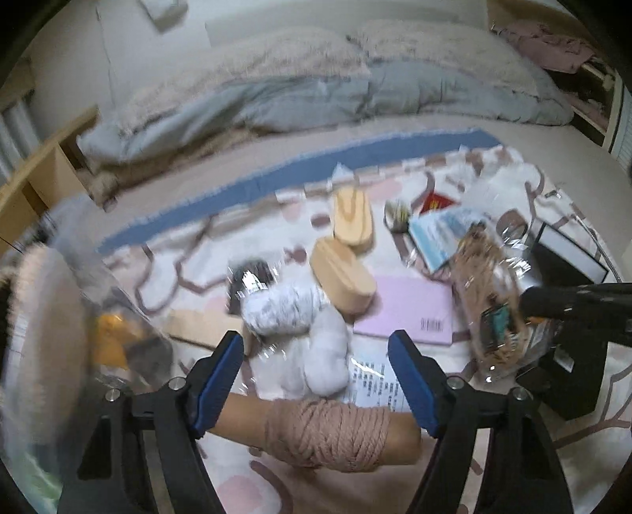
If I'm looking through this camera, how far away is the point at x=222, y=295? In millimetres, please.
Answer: 264 millimetres.
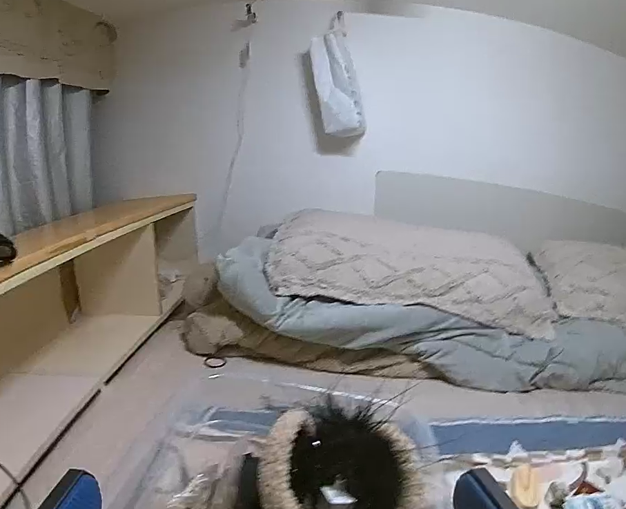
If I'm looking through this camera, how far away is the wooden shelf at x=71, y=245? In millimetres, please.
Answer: 637 millimetres.
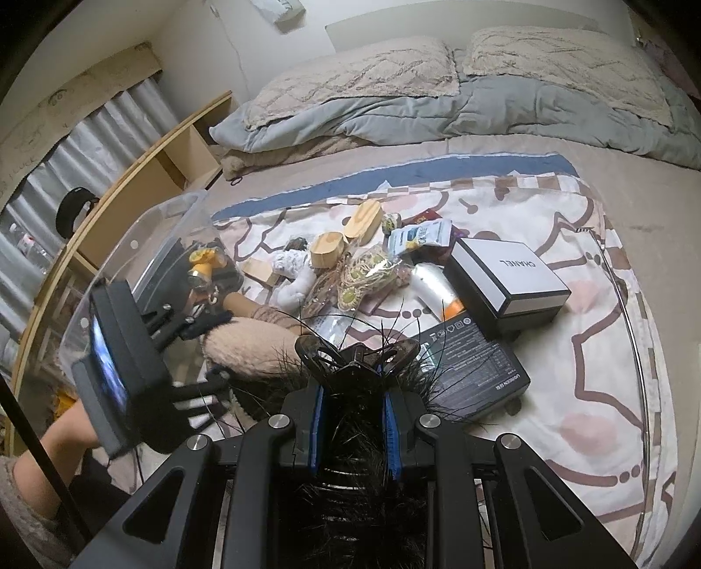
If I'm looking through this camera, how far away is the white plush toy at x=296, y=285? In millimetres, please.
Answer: 385 millimetres.
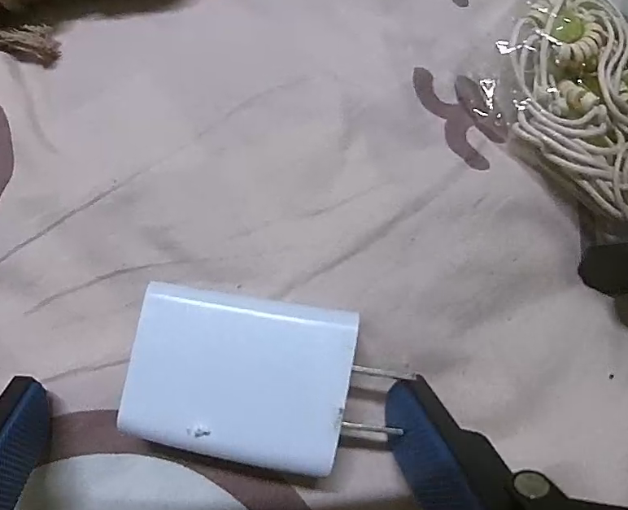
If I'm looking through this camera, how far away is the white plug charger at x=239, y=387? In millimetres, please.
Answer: 105 millimetres.
